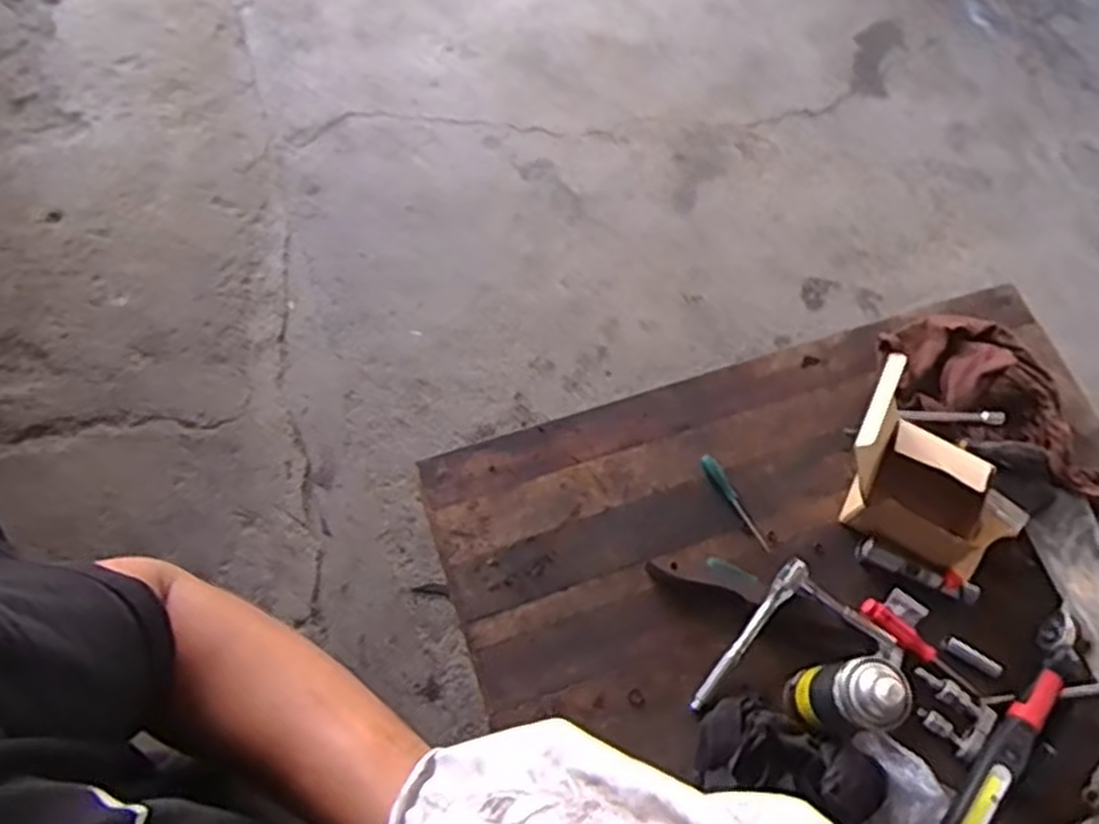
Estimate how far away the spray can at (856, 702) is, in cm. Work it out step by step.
Edges: (786, 706), (911, 687)
Real span across the line of sight: about 12.4 cm
Apparent span = sqrt((911 - 786)^2 + (706 - 687)^2) = 126 px
Focal length: about 810 px
Depth = focal length * real span / apparent span = 810 * 12.4 / 126 = 79.7 cm
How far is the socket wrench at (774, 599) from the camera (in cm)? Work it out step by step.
Edges: (689, 706), (895, 639)
Real span across the line of sight: about 23.3 cm
Apparent span = sqrt((895 - 689)^2 + (706 - 639)^2) = 217 px
Depth = focal length * real span / apparent span = 810 * 23.3 / 217 = 87.0 cm
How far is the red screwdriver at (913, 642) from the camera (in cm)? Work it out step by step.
Edges: (863, 600), (980, 697)
Real span across the line of sight: about 16.9 cm
Apparent span = sqrt((980 - 863)^2 + (697 - 600)^2) = 152 px
Depth = focal length * real span / apparent span = 810 * 16.9 / 152 = 90.1 cm
